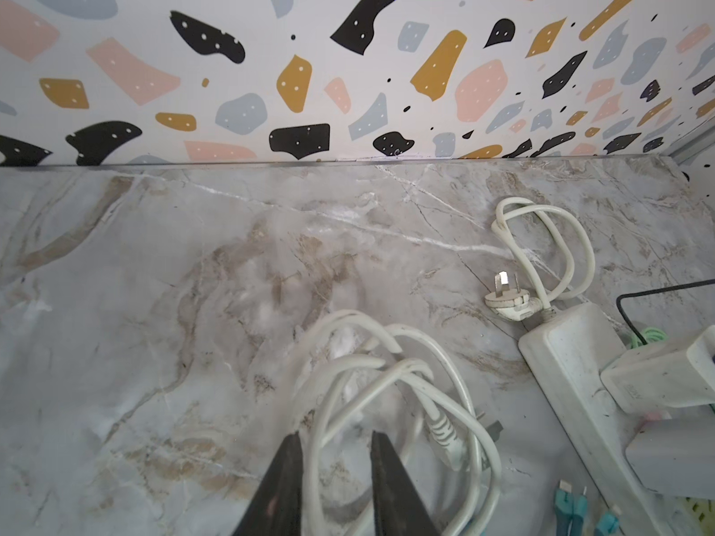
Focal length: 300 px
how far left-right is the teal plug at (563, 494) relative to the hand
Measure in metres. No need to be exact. Close to 0.16 m to the right.
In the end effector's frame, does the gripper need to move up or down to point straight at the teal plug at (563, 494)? It's down in the gripper's frame.
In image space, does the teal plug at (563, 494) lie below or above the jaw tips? In the camera image, the teal plug at (563, 494) is below the jaw tips.
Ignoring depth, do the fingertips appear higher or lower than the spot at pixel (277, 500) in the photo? In the photo, the fingertips appear higher than the spot at pixel (277, 500).
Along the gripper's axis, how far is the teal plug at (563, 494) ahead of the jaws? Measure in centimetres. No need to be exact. Something like 6 cm.
